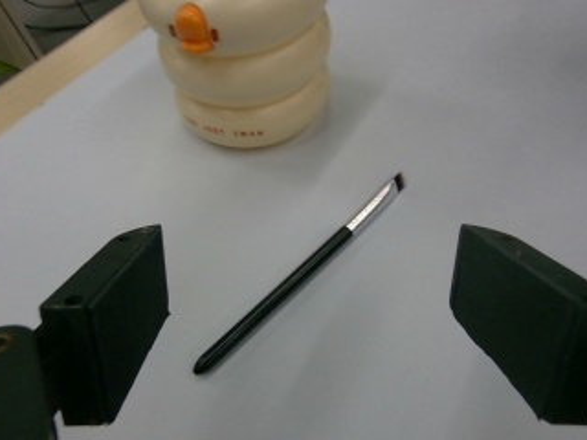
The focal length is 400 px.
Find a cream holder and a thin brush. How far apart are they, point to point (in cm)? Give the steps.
Cream holder: at (246, 68), depth ≈ 20.6 cm
Thin brush: at (299, 274), depth ≈ 20.0 cm
Gap across the image ≈ 10.9 cm
Depth gap = 20.6 - 20.0 = 0.6 cm
Straight-line distance = √(gap across the image² + depth gap²) = √(10.9² + 0.6²) = 10.9 cm
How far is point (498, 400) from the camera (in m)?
0.164
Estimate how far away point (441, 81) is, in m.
0.280
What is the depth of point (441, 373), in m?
0.172
